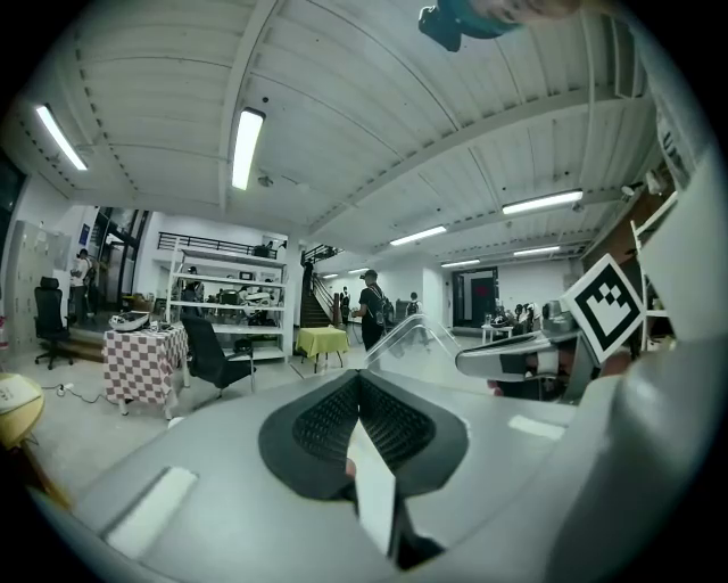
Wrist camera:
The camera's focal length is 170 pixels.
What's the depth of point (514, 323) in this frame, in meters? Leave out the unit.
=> 2.941
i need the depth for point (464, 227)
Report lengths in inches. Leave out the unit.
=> 131.8
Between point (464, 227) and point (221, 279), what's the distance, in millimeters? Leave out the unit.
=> 4838
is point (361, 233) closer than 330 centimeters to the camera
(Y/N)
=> N
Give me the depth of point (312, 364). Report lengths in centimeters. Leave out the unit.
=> 300.6
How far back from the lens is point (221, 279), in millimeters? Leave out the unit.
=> 2359
